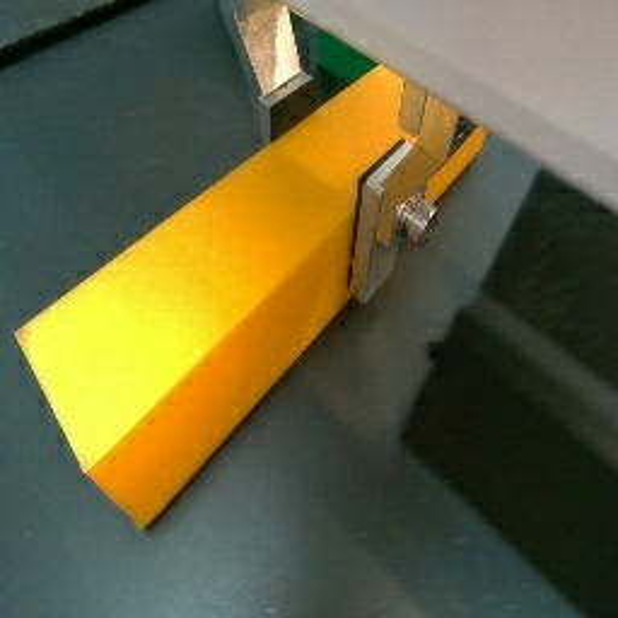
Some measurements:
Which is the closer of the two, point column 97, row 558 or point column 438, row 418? point column 97, row 558
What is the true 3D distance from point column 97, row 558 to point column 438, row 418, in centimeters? 10.9 centimetres
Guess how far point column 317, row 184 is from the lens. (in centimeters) 11.9 centimetres
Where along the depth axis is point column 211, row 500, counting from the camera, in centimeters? 11.4 centimetres
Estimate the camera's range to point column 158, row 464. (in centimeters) 9.4 centimetres
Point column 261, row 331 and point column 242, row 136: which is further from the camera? point column 242, row 136
